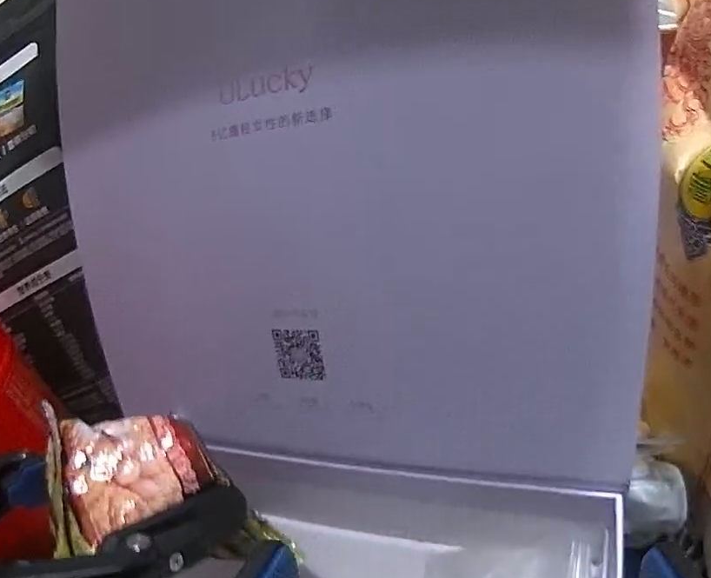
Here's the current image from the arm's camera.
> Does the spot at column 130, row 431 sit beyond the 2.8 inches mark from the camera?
Yes
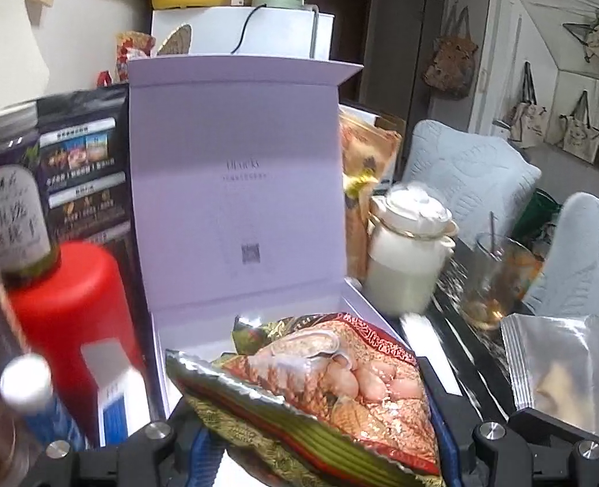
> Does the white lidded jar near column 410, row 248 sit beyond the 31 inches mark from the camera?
No
